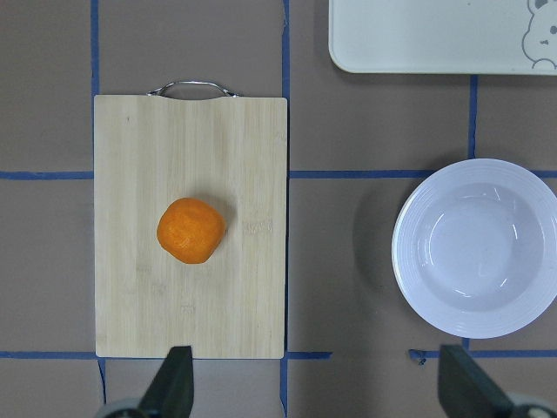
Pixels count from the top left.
distance gripper fingertips→the white round plate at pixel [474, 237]?
0.439 meters
distance gripper fingertips→the orange?
0.304 meters
